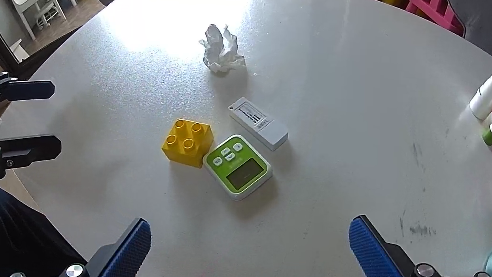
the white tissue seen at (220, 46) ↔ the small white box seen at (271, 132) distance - 113 mm
